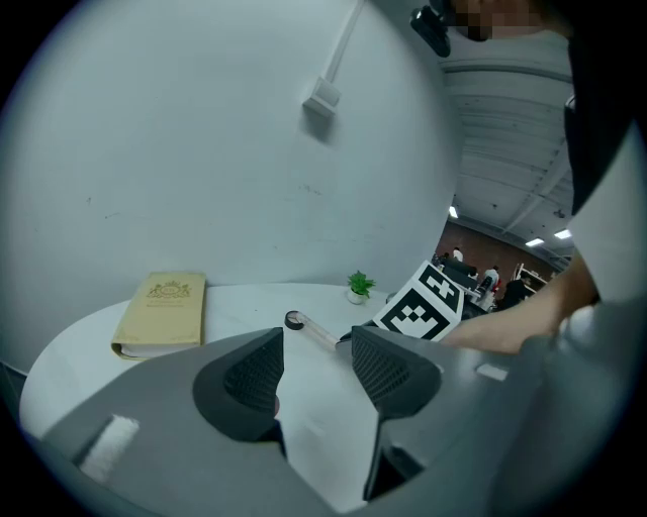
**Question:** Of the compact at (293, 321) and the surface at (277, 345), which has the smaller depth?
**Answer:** The surface at (277, 345)

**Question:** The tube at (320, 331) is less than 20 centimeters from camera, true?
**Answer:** No

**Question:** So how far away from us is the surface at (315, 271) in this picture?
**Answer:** Approx. 57.8 centimeters

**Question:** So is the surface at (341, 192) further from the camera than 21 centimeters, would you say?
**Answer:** Yes

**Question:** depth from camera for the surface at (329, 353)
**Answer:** Approx. 29.0 centimeters

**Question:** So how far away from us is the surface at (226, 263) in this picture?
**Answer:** Approx. 37.6 centimeters

